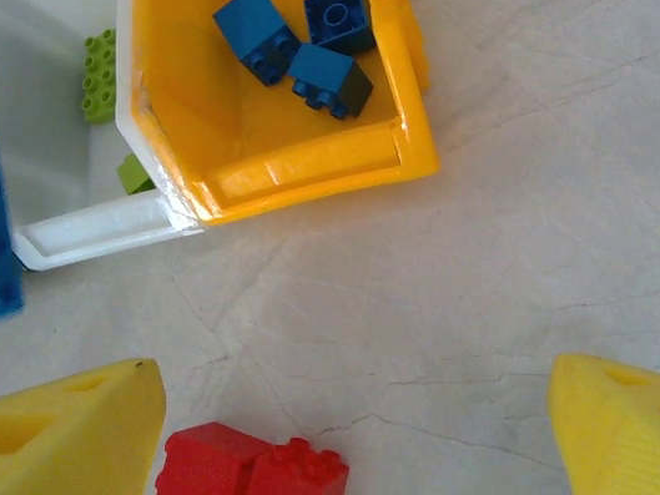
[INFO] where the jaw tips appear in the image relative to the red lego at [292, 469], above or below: above
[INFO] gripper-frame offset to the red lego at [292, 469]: left 2.4 centimeters, down 11.7 centimeters, forward 6.3 centimeters
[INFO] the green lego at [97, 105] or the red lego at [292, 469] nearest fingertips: the red lego
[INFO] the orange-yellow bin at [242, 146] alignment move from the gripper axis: left 6.1 centimeters, down 2.5 centimeters
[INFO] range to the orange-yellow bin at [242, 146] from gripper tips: 20.6 centimeters
